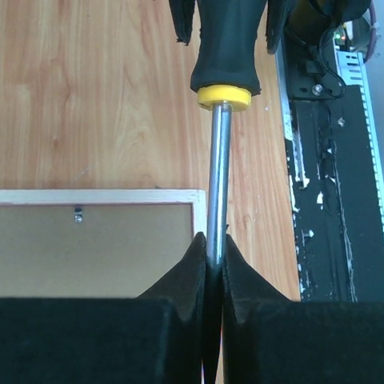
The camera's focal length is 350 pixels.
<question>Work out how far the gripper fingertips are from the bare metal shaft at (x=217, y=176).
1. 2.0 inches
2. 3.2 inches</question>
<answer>1. 2.0 inches</answer>
